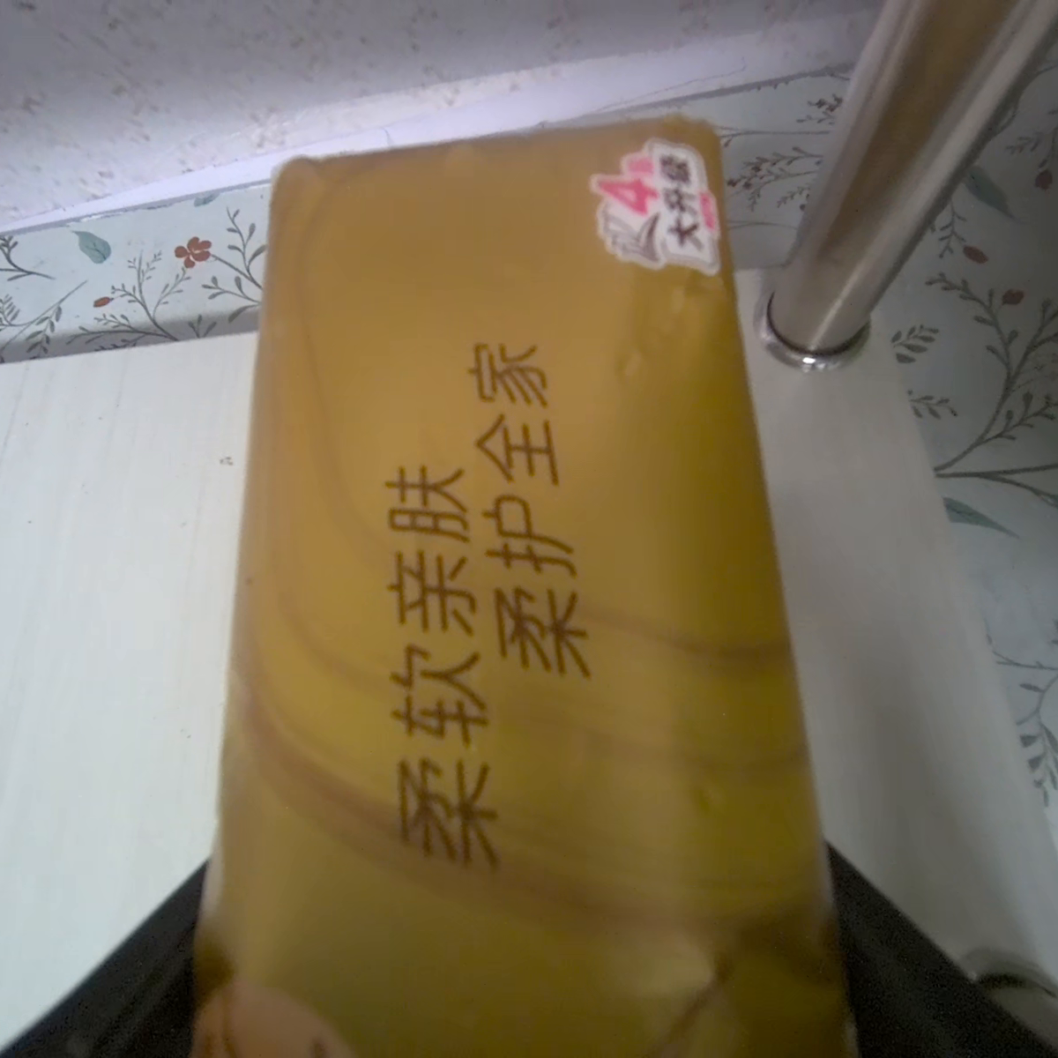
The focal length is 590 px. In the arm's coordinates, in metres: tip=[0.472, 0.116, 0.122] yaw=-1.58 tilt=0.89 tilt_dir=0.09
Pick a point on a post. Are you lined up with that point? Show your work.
Post: at (864, 182)
Where the gripper would land if lowered straight down: (525, 857)
Gap right in the picture ~ 0.072 m
Gap up in the picture ~ 0.120 m
Picture right, in the arm's axes = (cos(yaw), sin(yaw)) = (cos(-1.58), sin(-1.58)) = (-0.009, -1.000)
Picture up, in the arm's axes = (-sin(yaw), cos(yaw)) = (1.000, -0.009)
Move = gap right * picture right + gap up * picture up = 0.072 * (-0.009, -1.000) + 0.120 * (1.000, -0.009) = (0.119, -0.073) m
Target = tip + move = (0.472, 0.116) + (0.119, -0.073) = (0.591, 0.043) m
Distance to move = sqrt(0.119**2 + (-0.073)**2) = 0.140 m
Lined up (within 0.02 m)? 0.140 >= 0.02, so no
